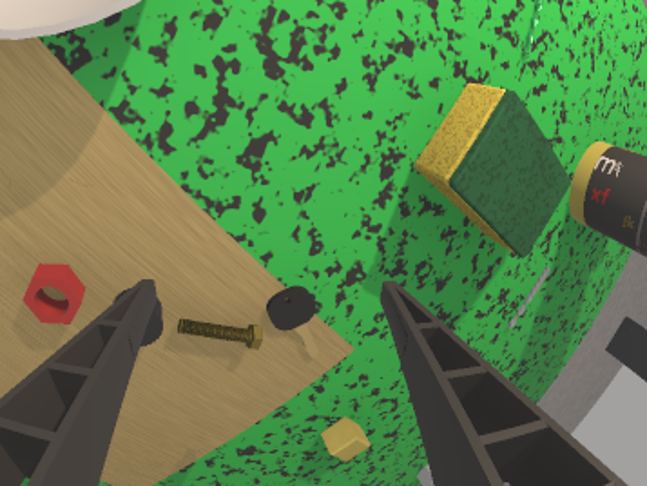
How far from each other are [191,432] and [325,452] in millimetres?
117

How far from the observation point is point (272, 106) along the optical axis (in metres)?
0.166

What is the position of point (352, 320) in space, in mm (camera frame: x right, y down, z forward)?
(18, 46, 240)

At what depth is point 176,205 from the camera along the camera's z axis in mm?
169

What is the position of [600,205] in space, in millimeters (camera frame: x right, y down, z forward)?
(208, -17, 253)

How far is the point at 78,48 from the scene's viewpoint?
12.4 centimetres

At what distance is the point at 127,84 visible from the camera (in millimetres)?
139

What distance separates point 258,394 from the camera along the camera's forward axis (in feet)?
0.793

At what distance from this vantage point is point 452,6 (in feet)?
0.577

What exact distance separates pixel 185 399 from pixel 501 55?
0.274m

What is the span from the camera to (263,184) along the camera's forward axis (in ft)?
0.592

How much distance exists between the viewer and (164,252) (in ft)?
0.581

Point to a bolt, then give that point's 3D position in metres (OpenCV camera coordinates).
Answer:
[223, 330], at (-0.050, 0.046, 0.200)

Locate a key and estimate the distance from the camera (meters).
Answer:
(294, 314), 0.216 meters

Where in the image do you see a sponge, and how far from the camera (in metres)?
[495, 167], 0.184 metres

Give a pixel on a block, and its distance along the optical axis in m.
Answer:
[345,439], 0.270 m

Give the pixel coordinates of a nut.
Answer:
(48, 303)
